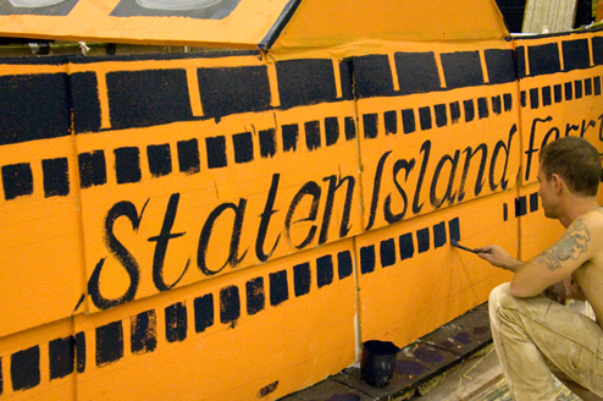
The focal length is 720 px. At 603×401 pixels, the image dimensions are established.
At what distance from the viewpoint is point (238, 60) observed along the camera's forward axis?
8.24 ft

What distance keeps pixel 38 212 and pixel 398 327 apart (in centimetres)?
183

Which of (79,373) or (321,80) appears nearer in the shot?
(79,373)

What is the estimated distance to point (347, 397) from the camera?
287 centimetres

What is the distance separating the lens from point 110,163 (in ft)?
7.13

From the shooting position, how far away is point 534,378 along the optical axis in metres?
2.90

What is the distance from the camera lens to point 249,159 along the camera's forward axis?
2561 mm

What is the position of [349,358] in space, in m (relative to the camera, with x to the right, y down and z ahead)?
(0.21, 0.68, 3.11)

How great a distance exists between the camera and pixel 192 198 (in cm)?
240

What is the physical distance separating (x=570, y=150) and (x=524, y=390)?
3.19ft

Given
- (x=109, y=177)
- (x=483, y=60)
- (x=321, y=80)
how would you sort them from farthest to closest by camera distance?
(x=483, y=60)
(x=321, y=80)
(x=109, y=177)

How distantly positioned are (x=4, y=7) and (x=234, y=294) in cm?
276

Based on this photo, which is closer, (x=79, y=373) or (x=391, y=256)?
(x=79, y=373)

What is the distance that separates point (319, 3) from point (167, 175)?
105cm

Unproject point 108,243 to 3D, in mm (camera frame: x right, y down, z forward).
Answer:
(-591, 132, 2185)

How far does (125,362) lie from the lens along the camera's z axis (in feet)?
7.56

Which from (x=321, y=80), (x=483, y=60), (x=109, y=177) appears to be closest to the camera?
(x=109, y=177)

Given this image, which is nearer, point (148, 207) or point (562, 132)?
point (148, 207)

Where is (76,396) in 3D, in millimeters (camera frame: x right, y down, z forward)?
(-689, 598, 2209)

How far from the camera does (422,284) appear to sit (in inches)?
135

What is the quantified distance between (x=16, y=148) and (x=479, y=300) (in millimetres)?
2693

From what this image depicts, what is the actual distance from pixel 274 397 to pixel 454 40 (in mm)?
2028

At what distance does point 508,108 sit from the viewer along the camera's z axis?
12.5 feet
